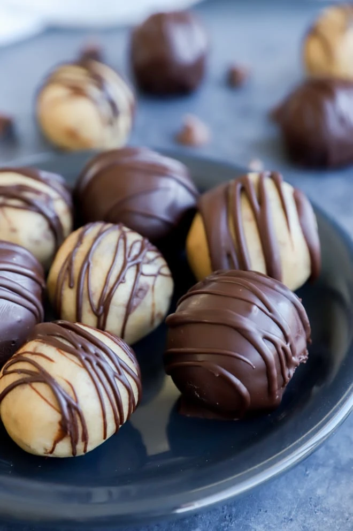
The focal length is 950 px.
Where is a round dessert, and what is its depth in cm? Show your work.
Location: (235, 344)
Edge pixels: (189, 415), (277, 281)
Apparent size = √((277 − 189)² + (415 − 281)²) = 160 px
Physical size ≈ 3.5 cm
Depth = focal length × physical size / apparent size = 950 × 3.5 / 160 = 20.8 cm
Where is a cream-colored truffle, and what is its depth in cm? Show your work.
Location: (255, 230)
Edge pixels: (193, 223), (318, 238)
Apparent size = √((318 − 193)² + (238 − 223)²) = 126 px
Physical size ≈ 3.1 cm
Depth = focal length × physical size / apparent size = 950 × 3.1 / 126 = 23.4 cm
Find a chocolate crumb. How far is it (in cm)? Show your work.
Location: (193, 132)
Edge pixels: (181, 129), (210, 136)
Apparent size = √((210 − 181)² + (136 − 129)²) = 30 px
Physical size ≈ 1.0 cm
Depth = focal length × physical size / apparent size = 950 × 1.0 / 30 = 31.7 cm
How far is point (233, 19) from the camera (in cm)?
42.0
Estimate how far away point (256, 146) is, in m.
0.336
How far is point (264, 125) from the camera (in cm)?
34.8
